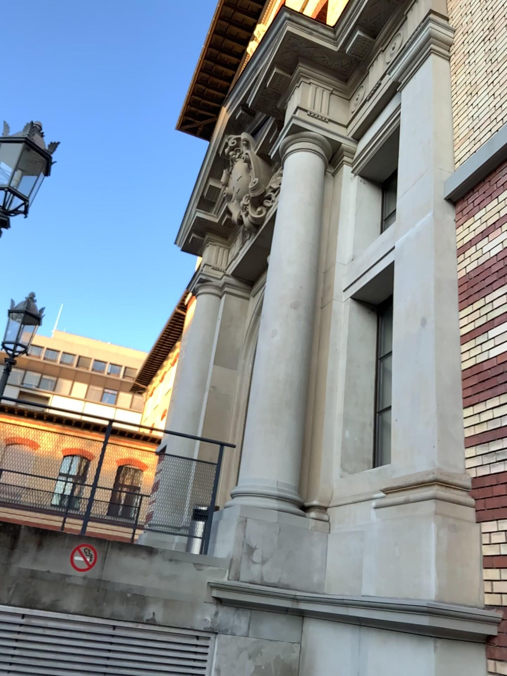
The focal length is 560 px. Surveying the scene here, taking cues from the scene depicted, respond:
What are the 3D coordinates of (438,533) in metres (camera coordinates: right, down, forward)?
(1.16, 1.26, 3.51)

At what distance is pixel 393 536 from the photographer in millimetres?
3744

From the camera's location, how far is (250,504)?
16.2 feet

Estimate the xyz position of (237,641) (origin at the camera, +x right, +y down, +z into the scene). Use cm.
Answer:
(-12, 248, 450)

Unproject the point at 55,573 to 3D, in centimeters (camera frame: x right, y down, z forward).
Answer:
(-146, 179, 418)

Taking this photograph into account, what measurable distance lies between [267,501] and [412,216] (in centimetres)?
282

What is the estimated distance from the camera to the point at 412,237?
15.7ft

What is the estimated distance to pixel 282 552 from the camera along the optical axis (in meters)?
4.91

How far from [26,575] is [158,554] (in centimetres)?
98

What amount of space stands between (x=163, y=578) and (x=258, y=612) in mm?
846

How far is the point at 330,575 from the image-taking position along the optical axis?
4.57 meters

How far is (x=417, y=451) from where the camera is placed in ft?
12.9

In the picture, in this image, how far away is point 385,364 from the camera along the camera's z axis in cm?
478

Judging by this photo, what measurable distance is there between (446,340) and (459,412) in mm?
541

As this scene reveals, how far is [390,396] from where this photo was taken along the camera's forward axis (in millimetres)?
4512

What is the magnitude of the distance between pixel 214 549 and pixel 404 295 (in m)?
2.64

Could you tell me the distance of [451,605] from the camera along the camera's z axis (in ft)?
10.8
